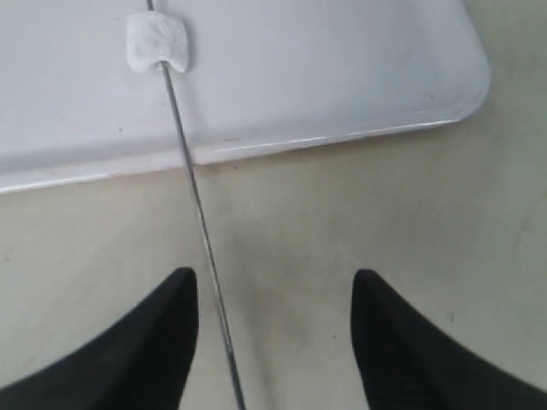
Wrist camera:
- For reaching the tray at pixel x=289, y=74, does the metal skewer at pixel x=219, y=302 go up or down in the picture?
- up
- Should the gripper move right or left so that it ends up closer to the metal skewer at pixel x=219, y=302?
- left
